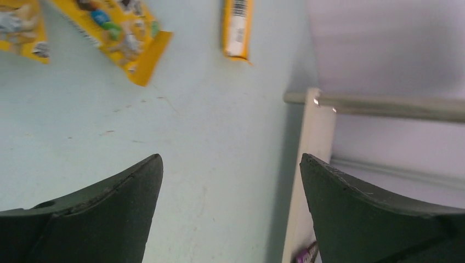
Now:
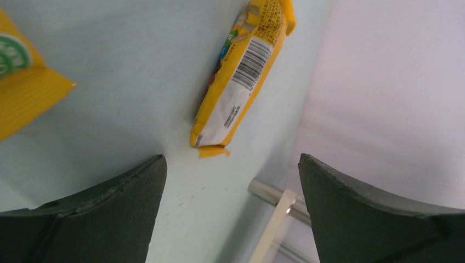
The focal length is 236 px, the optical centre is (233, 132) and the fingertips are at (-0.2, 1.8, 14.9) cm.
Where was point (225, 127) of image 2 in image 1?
[238, 42]
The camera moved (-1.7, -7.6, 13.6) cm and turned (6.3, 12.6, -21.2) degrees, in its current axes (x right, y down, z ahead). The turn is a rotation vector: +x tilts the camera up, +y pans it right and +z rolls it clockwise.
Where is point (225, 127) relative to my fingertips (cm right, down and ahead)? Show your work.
Match in image 1: (238, 42)
Lens distortion: small
With the camera's turn undone = (238, 42) rotated by (-6.3, -12.6, 21.2) degrees = (214, 68)
Disparity in y = 68 - 127 = -59 px
Pixels from centre = 68 - 132 = -64 px
Depth = (focal length * move down - pixels from centre * move ahead) / disparity = (236 * (-7.6) - (-64) * 13.6) / (-59) = (-1793.6 - (-870.4)) / (-59) = -923.2 / (-59) = 15.6 cm
Right of the camera = (x - centre x) * depth / focal length = (225 - 233) * 15.6 / 236 = -0.5 cm
Down from the camera = (y - centre y) * depth / focal length = (127 - 132) * 15.6 / 236 = -0.3 cm
Offset = (right, down, depth) - fingertips = (-0.5, -0.3, 15.6) - (-0.2, 1.8, 14.9) = (-0.3, -2.1, 0.7) cm
Is that point where the fingertips would close? no
